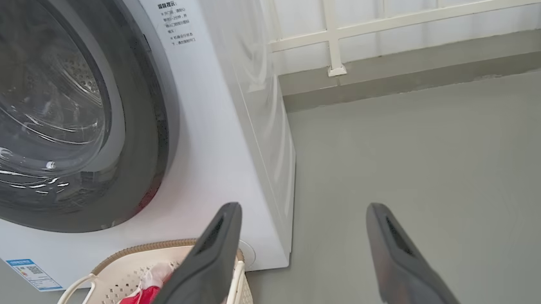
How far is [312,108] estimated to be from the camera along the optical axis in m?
1.159

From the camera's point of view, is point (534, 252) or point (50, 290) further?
point (50, 290)

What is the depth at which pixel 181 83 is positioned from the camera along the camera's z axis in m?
0.408

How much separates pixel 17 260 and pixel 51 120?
35.5cm

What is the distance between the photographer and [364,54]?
1.280m

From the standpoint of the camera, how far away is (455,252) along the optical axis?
536mm

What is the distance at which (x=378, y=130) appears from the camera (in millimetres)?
931

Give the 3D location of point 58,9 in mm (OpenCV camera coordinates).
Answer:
(-231, -155, 355)

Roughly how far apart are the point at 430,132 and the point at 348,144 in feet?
0.750

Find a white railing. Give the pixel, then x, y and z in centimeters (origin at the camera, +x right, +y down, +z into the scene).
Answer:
(460,1), at (68.3, -54.3, 109.4)

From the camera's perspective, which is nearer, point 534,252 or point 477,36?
point 534,252

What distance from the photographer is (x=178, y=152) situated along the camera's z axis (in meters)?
0.465

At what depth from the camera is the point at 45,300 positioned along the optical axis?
712 millimetres

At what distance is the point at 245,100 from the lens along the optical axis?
47.3cm

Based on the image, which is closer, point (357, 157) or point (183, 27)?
point (183, 27)

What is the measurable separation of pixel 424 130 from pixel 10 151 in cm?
92.4

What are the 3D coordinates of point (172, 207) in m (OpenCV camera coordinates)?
(-0.161, 0.091, 0.526)

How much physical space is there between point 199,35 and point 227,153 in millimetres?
163
